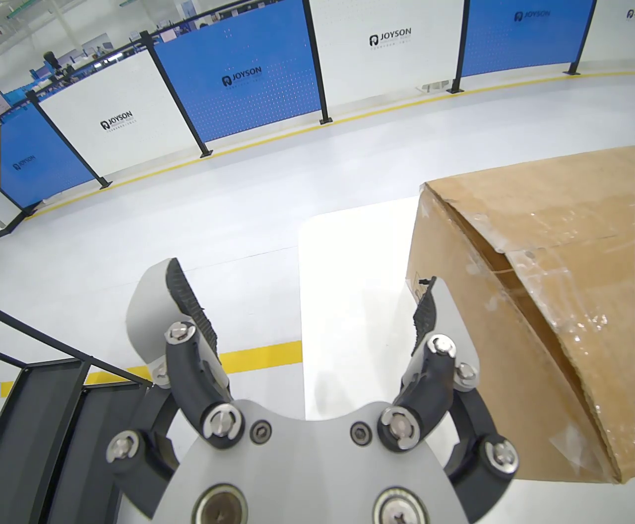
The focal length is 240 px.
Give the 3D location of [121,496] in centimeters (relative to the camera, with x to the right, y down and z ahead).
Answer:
(-76.3, 93.2, 85.9)

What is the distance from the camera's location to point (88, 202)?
8.554 feet

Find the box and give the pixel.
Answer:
[546,278]

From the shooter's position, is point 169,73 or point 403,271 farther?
point 169,73

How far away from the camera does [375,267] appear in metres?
0.375

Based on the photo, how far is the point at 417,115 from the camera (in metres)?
2.225

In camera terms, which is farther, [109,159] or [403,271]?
[109,159]

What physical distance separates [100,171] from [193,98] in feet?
4.916

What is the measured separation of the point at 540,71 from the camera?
2.335 metres

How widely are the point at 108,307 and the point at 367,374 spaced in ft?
5.795

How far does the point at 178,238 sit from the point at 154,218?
50.6cm

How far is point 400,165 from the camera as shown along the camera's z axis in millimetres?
1740

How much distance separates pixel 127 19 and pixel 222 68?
8.833 ft

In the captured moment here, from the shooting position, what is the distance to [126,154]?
2609mm

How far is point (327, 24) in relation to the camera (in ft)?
6.584

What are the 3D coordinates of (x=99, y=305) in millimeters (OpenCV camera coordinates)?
(-1350, 240, 1470)

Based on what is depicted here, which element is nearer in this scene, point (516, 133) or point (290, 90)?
point (516, 133)

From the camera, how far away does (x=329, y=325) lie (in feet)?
1.074
